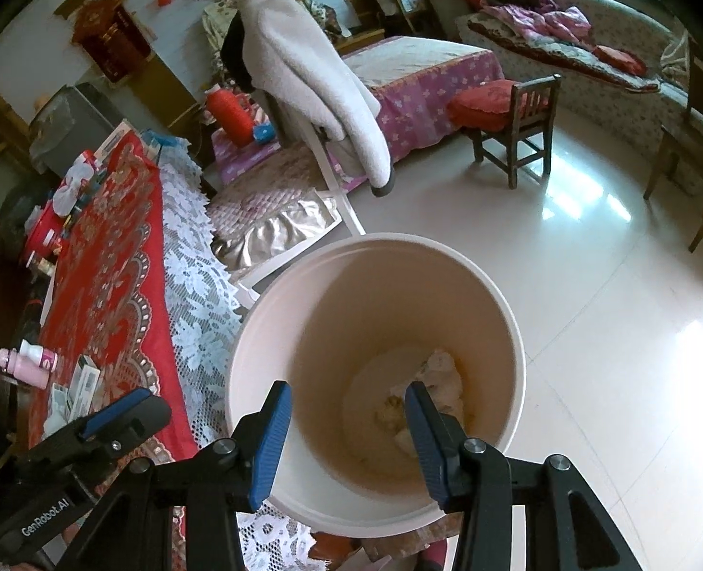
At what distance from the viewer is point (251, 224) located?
30.56 inches

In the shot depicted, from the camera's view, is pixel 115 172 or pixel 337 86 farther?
pixel 115 172

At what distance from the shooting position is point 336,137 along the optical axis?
1.894 feet

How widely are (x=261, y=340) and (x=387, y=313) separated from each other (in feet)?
0.552

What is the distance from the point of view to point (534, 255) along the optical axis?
0.937 m

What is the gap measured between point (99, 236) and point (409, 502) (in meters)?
0.932

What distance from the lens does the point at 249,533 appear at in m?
0.191

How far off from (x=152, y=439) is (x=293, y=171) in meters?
0.799

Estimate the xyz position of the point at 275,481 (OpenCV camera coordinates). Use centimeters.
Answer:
(-6.5, 16.6, 20.7)

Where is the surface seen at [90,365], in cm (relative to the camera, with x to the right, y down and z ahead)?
(-36.6, 10.0, 28.2)

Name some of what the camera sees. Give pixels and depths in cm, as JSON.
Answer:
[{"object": "glossy pale tiled floor", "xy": [596, 272], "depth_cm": 81.6}]

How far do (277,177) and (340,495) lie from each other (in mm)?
840

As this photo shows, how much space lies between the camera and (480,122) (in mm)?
924

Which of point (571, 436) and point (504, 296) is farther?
point (504, 296)

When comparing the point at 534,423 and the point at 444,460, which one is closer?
the point at 444,460

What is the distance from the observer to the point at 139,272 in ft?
1.176

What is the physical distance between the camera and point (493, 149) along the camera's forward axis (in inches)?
46.82

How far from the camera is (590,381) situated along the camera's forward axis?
663 mm
